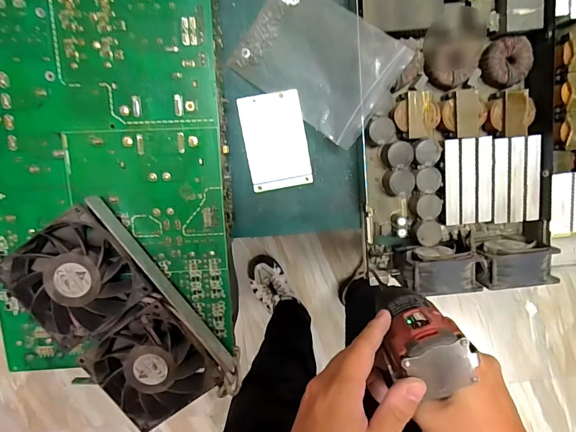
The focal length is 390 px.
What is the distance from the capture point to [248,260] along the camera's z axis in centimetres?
122.8

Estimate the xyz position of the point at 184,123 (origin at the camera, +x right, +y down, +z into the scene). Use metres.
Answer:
(-0.090, -0.080, 0.347)

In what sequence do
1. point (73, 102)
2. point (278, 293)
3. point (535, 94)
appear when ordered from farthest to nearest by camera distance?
1. point (278, 293)
2. point (535, 94)
3. point (73, 102)

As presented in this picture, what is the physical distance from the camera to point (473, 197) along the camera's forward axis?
0.45 meters

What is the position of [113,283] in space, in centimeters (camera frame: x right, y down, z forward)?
(-15.0, 5.9, 34.3)

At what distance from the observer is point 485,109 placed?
44.0 cm

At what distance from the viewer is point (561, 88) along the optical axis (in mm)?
435

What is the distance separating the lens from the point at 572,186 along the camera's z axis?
451 millimetres

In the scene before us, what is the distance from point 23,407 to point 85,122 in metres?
1.38

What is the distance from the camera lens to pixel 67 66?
13.14 inches

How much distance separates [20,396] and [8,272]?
1.29m

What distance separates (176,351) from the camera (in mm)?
349

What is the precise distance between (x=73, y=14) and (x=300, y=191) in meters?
0.28

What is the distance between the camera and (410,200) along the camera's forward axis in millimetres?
471

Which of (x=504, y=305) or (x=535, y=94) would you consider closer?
(x=535, y=94)

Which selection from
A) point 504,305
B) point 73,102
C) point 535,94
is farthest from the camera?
point 504,305

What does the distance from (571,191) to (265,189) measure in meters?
0.35

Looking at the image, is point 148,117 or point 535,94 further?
point 535,94

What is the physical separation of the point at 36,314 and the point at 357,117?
345 mm

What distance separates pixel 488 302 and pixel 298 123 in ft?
3.71

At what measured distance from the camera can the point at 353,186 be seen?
481 mm

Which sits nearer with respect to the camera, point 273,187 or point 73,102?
point 73,102

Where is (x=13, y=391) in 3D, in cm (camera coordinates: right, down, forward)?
(-89.3, 57.1, 129.4)
